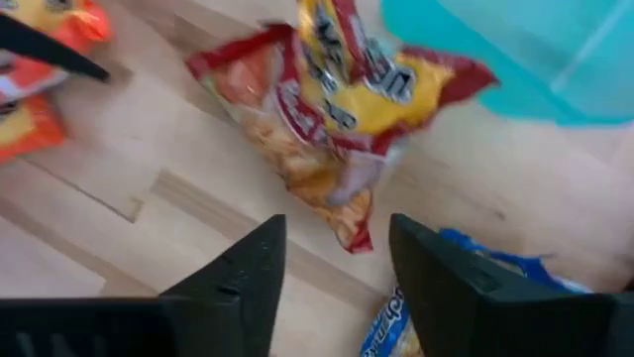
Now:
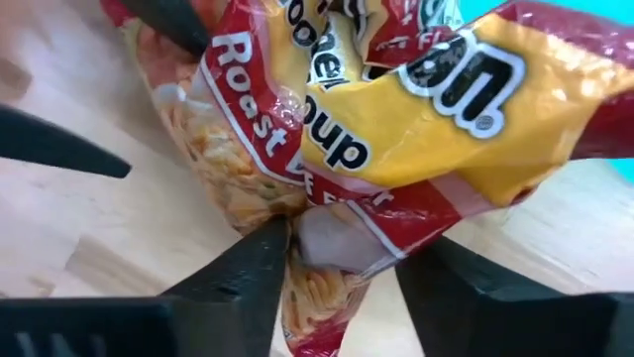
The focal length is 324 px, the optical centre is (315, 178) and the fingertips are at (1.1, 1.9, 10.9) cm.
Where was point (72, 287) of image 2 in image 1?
[156, 202]
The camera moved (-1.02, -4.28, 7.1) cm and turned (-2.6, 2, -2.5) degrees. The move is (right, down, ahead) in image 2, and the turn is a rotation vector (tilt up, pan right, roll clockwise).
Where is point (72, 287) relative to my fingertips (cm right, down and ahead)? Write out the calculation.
Match in image 1: (156, 202)
Lens distortion: small
With the camera's turn undone = (156, 202) rotated by (2.6, -2, 2.5) degrees = (141, 180)
Shift in y = 180 - 287 = -107 px
Pixels from centre = 180 - 178 = 2 px
Depth = (focal length * move down - pixels from centre * move ahead) / shift = (324 * (-4.28) - 2 * 7.1) / (-107) = (-1386.72 - 14.2) / (-107) = -1400.92 / (-107) = 13.1 cm
Right of the camera: about -10.0 cm
Down from the camera: about 4.4 cm
Offset = (right, down, depth) - fingertips = (-10.0, 4.4, 13.1) - (1.1, 1.9, 10.9) = (-11.1, 2.5, 2.2) cm
Between the fingers? no
